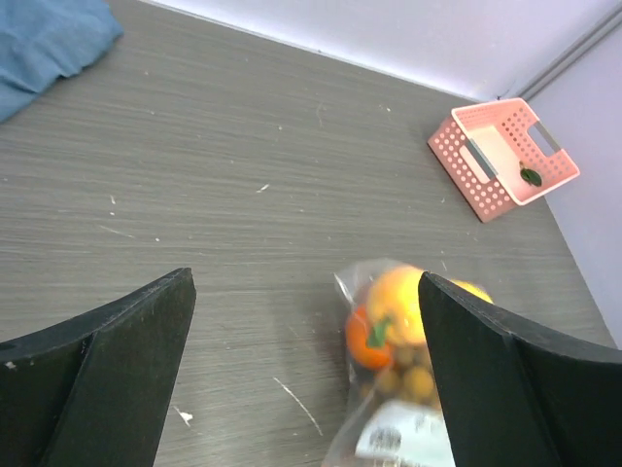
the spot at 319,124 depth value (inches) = 25.0
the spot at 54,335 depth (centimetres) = 8.4
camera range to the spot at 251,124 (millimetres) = 569
